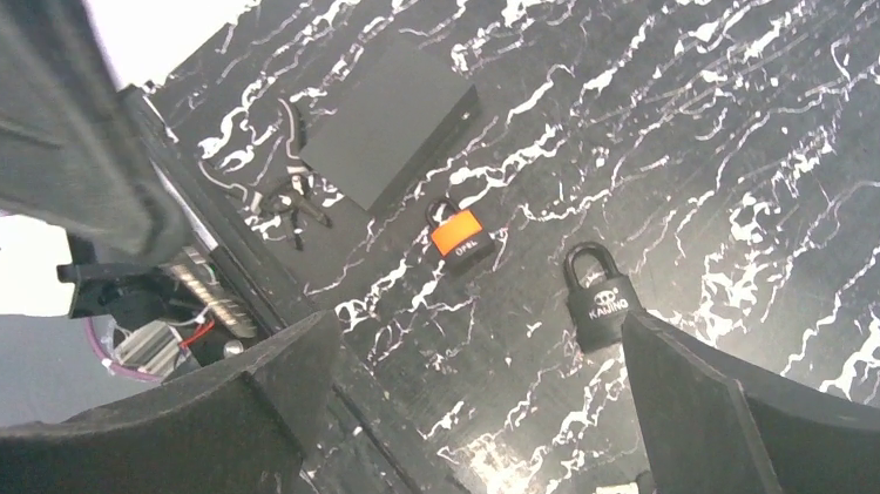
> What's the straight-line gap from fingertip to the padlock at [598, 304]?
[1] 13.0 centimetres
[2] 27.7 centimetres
[2] 27.7 centimetres
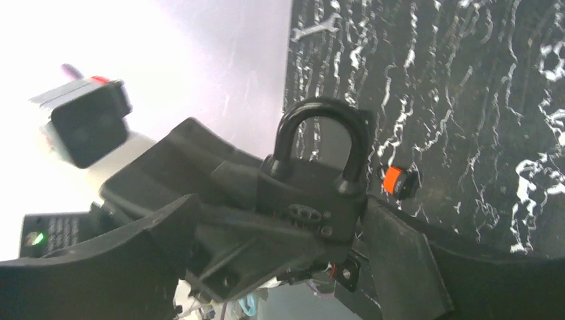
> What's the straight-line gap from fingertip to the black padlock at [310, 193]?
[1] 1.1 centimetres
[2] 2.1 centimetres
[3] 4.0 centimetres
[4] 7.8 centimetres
[2] 2.1 centimetres
